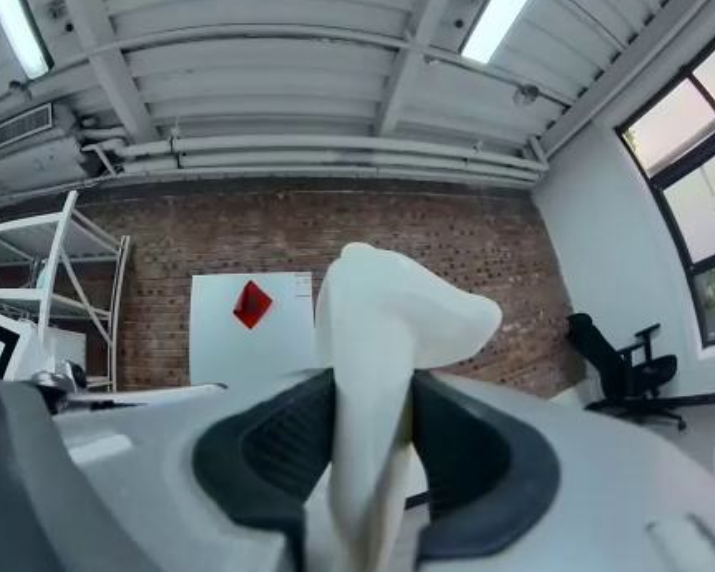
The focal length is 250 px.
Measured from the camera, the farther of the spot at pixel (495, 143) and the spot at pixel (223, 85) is the spot at pixel (495, 143).
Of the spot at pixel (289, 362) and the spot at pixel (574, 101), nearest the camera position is the spot at pixel (289, 362).
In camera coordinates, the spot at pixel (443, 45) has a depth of 1.1 m.
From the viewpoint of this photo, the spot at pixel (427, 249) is 1.9 m away.
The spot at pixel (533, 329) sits 1.9 m from the camera.
